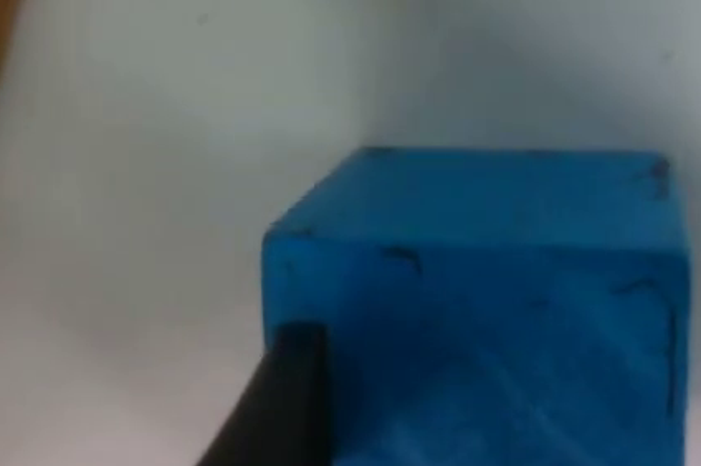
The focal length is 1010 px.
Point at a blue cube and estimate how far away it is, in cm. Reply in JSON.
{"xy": [480, 324], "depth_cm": 11.0}
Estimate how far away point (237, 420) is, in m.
0.092
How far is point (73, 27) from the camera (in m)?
0.170
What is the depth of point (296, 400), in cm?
9.6
